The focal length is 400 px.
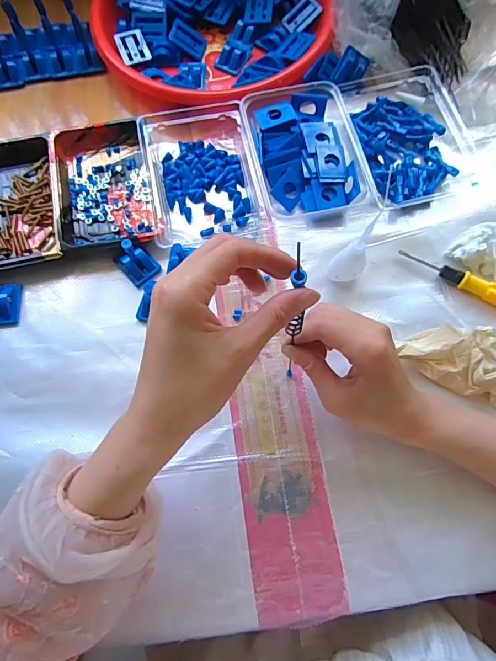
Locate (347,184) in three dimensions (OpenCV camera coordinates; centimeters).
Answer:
(11.0, -16.0, 43.9)

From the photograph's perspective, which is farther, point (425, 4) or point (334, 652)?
point (425, 4)

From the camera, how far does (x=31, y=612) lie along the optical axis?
0.22 meters

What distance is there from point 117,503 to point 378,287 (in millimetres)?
316

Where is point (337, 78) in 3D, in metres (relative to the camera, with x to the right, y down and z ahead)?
(0.108, -0.306, 0.484)

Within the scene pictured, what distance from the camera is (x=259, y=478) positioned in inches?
13.93

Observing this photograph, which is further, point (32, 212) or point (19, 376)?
point (32, 212)

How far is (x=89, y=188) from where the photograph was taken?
45.1 centimetres

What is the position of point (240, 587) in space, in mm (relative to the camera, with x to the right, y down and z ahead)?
(-6, 211, 326)

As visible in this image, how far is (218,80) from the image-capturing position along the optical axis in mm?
506

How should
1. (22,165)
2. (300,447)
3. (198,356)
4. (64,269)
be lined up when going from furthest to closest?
(22,165) > (64,269) > (300,447) > (198,356)

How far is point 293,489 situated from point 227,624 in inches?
4.64

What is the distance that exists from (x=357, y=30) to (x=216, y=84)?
181 millimetres

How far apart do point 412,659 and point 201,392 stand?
0.30 meters

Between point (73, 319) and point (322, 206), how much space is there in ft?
0.95

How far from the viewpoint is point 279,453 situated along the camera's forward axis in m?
0.36

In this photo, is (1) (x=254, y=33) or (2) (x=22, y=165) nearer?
(2) (x=22, y=165)

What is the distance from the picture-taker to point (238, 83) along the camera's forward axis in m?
0.47

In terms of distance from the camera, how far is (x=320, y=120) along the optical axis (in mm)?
467

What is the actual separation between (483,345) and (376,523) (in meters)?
0.19

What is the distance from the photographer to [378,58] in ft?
1.60

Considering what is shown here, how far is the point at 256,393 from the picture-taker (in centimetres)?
37.8

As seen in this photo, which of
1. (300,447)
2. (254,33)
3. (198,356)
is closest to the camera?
(198,356)
